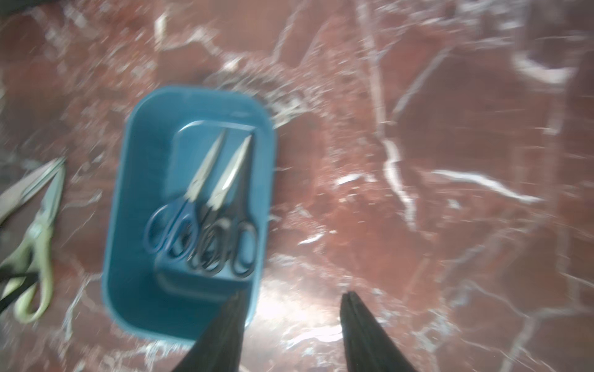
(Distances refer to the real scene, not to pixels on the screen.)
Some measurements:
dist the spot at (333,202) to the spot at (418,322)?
7 inches.

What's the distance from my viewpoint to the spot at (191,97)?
9 inches.

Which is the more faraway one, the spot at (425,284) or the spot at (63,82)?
The spot at (63,82).

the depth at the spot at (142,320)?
9 inches.

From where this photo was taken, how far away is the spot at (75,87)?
12 inches.

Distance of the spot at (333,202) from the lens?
11 inches.

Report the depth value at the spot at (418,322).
10 inches.

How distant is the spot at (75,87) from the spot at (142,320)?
13 inches.

